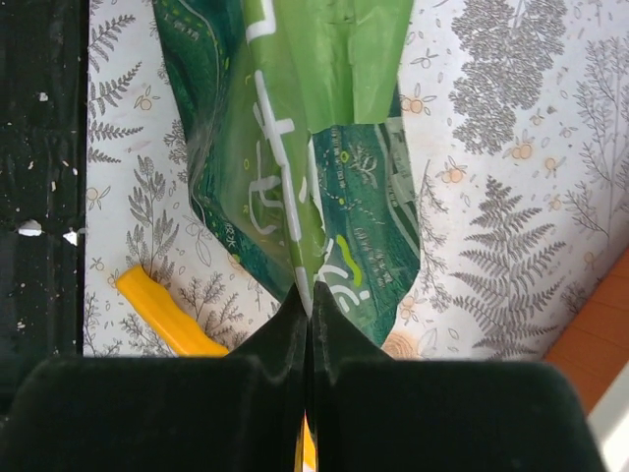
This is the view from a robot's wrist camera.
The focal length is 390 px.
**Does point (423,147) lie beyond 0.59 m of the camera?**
no

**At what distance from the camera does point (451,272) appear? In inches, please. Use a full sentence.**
Point (451,272) appears at a camera distance of 12.2 in.

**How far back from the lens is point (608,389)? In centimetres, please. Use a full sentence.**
The camera is separated from point (608,389) by 22.6 cm.

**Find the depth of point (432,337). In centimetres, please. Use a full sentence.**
Point (432,337) lies at roughly 31.6 cm from the camera.

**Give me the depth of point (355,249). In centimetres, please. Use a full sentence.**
Seen from the camera, point (355,249) lies at a depth of 17.6 cm.

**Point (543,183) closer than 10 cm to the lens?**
no

